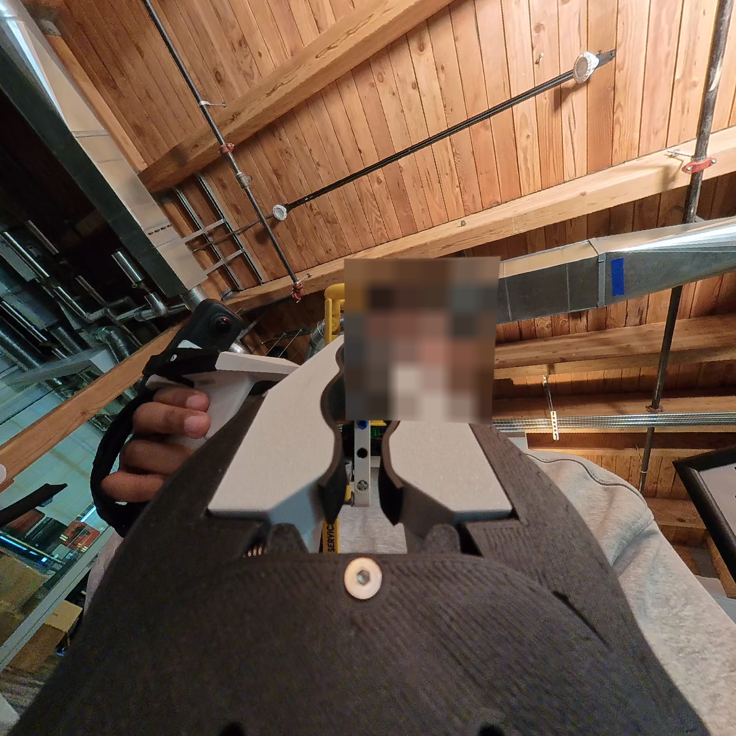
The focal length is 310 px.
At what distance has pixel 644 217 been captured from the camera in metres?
2.047

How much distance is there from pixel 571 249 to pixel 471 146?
101.1 centimetres

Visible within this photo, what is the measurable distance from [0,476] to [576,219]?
354.7cm

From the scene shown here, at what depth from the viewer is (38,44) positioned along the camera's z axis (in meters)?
1.882

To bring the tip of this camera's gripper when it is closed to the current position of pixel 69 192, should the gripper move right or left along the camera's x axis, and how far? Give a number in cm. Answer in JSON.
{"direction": "left", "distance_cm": 293.0}

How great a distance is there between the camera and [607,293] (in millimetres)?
1689

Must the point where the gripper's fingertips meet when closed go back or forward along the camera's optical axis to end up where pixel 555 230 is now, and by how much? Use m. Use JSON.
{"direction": "forward", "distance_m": 2.099}

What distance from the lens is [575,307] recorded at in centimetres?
178.8

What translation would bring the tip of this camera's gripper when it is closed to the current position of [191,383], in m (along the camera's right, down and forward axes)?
(-0.132, 0.026, 0.078)

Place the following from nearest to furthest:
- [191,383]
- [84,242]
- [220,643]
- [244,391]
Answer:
[220,643] < [244,391] < [191,383] < [84,242]

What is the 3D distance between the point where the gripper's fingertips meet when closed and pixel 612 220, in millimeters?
2763

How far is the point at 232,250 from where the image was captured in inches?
127.15

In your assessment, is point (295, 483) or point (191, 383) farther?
point (191, 383)

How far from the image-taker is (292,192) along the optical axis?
8.753ft

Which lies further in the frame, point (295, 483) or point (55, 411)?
point (55, 411)

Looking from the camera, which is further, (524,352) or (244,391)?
(524,352)

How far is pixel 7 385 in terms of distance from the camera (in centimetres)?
453.5

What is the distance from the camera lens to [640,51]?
1635 mm

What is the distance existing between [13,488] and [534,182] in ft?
21.867

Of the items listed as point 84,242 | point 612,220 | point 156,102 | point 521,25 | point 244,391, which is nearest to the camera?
point 244,391

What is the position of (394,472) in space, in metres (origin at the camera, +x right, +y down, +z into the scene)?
(0.006, 0.025, 0.072)

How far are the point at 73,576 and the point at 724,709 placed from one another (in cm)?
418.0

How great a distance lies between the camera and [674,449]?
2.900 metres

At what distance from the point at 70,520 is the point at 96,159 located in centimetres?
470.4

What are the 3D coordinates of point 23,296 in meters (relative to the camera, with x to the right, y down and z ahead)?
(-4.232, -0.874, 3.794)

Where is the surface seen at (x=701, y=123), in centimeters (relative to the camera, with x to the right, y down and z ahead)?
(149.5, -109.5, 138.3)
